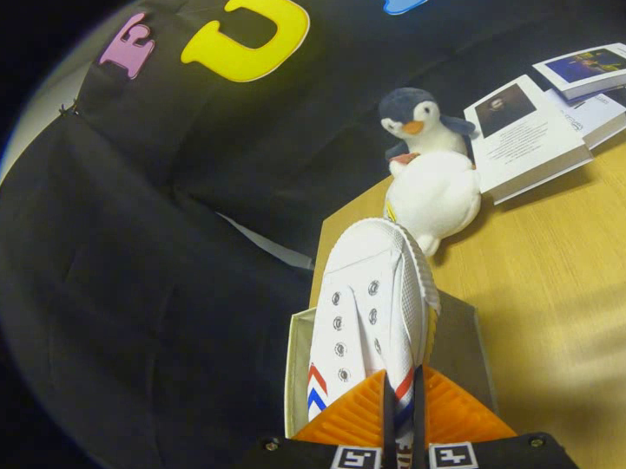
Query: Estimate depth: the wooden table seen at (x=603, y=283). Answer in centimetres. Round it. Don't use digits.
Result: Nineteen centimetres
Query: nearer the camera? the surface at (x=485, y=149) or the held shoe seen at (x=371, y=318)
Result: The held shoe seen at (x=371, y=318)
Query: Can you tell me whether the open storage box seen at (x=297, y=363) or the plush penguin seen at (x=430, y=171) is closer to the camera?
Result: The open storage box
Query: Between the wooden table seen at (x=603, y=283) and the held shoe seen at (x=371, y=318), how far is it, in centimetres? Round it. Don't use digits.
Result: Twenty-nine centimetres
